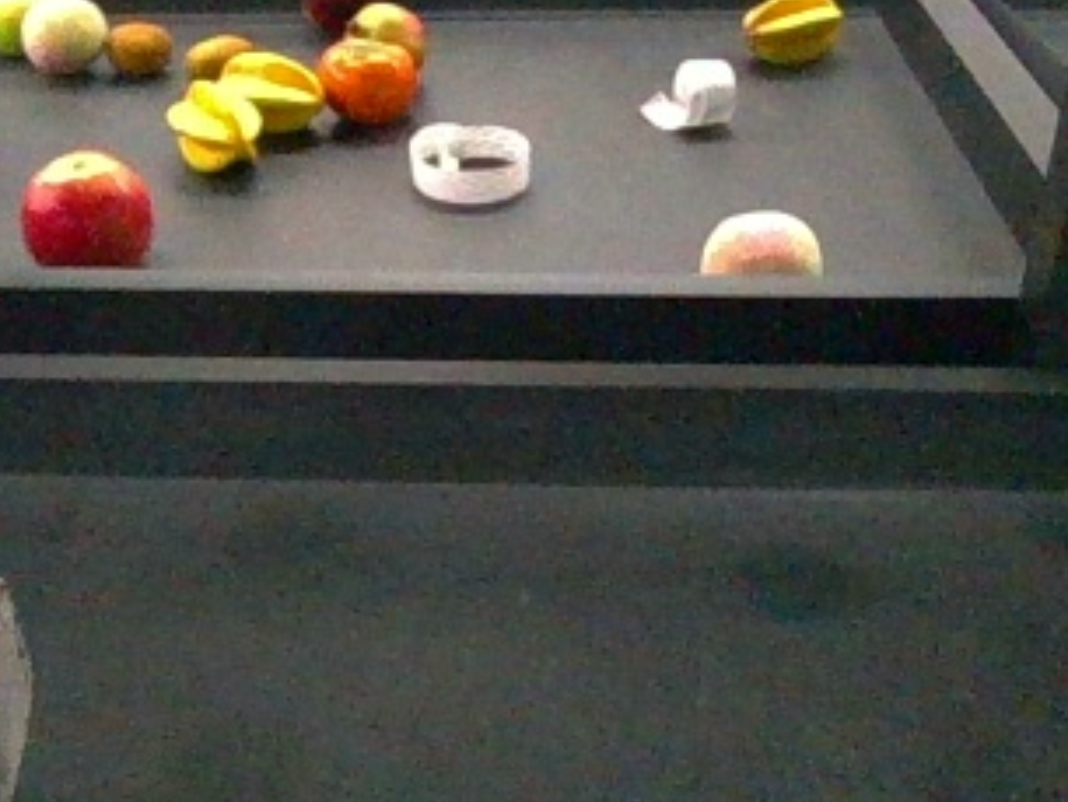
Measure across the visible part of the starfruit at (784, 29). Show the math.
True size ≈ 9.0 cm
Edge pixels: (751, 41), (841, 11)
Apparent size = √((841 - 751)² + (41 - 11)²) = 95 px
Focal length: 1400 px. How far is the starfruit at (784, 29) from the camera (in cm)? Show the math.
Depth = focal length · true size / apparent size = 1400 · 9.0 / 95 = 132.6 cm
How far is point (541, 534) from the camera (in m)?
0.78
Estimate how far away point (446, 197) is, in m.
1.13
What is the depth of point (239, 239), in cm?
109.2
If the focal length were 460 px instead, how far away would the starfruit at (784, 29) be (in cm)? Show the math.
Depth = focal length · true size / apparent size = 460 · 9.0 / 95 = 43.6 cm
